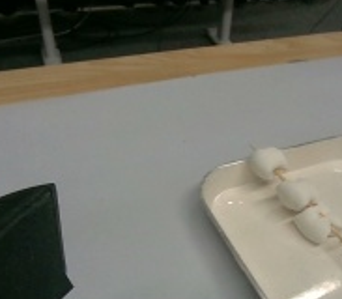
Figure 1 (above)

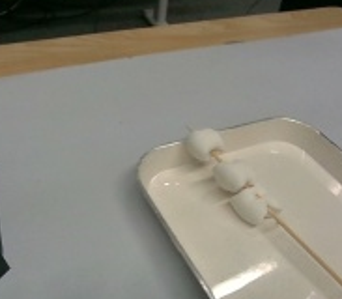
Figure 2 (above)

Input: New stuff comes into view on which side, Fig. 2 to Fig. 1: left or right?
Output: left
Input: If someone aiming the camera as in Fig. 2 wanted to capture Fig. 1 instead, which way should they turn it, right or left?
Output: left
